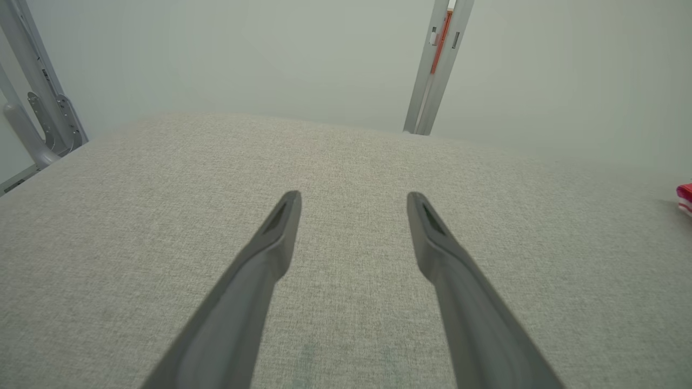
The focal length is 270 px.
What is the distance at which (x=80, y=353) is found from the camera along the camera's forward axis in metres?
0.14

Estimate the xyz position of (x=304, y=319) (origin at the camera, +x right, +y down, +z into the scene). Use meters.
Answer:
(-0.027, 0.088, 0.170)

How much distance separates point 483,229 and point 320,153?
201 millimetres

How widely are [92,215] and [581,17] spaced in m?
0.92

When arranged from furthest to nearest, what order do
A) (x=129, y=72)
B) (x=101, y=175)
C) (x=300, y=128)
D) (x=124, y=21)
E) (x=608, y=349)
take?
(x=129, y=72) → (x=124, y=21) → (x=300, y=128) → (x=101, y=175) → (x=608, y=349)

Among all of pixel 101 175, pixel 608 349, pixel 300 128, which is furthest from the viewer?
pixel 300 128

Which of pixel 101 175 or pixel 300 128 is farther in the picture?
pixel 300 128

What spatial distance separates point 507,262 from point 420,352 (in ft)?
0.38

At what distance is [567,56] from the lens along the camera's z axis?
0.61 m

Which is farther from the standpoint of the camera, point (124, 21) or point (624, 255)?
point (124, 21)

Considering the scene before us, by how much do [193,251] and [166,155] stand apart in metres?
0.16

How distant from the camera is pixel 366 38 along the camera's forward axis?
0.62 meters

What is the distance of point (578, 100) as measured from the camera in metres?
0.67

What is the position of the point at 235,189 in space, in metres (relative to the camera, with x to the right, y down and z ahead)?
(-0.109, 0.005, 0.260)

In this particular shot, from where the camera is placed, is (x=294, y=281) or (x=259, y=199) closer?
(x=294, y=281)

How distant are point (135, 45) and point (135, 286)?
0.74m

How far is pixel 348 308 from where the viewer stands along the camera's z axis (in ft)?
0.58

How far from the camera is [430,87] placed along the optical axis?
676 mm

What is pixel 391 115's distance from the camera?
2.390ft

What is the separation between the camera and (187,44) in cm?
63.8

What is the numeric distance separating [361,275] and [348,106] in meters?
0.59

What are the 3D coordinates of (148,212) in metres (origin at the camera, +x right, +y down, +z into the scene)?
(-0.173, 0.024, 0.227)

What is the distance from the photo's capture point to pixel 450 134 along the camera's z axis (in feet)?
2.43
